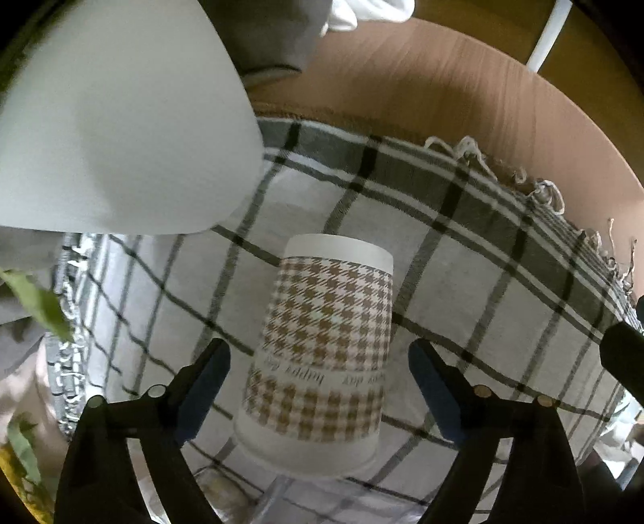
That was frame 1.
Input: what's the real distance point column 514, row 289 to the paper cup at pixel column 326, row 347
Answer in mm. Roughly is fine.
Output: about 124 mm
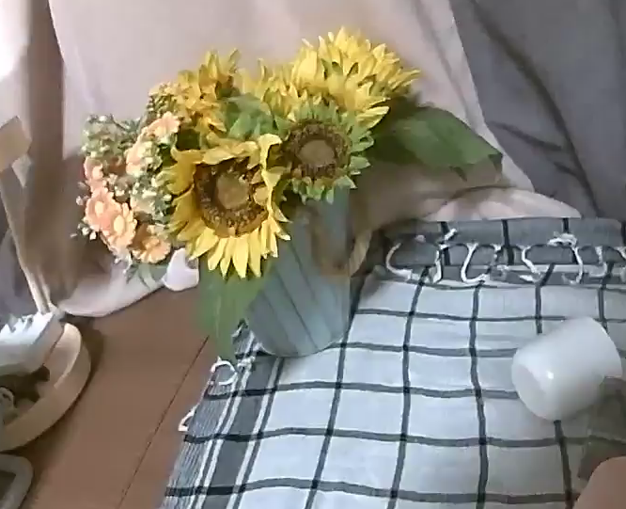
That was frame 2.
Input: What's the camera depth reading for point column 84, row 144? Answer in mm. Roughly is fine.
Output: about 401 mm
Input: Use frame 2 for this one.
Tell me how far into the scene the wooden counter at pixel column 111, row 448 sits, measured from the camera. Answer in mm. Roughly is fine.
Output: about 499 mm
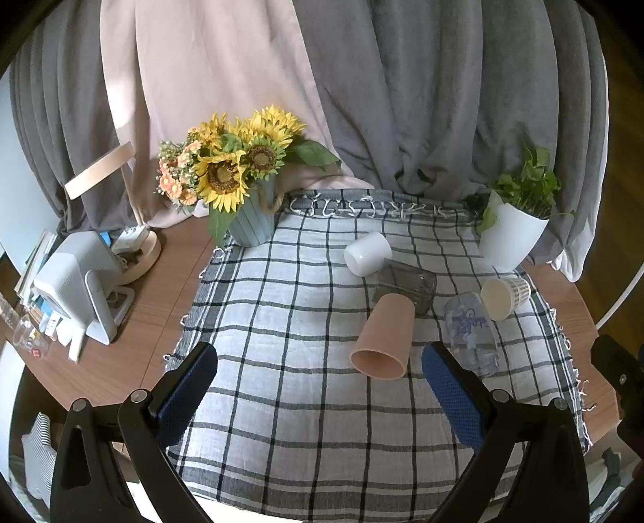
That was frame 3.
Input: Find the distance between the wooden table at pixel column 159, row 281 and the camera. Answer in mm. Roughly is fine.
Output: about 461 mm
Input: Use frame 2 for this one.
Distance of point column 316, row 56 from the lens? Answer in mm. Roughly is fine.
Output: about 451 mm
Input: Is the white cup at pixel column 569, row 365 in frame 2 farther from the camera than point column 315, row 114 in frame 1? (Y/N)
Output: Y
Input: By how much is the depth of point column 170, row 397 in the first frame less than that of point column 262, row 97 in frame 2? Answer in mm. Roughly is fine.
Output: 345 mm
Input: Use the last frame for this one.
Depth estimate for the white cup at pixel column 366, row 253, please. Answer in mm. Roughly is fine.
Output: about 409 mm
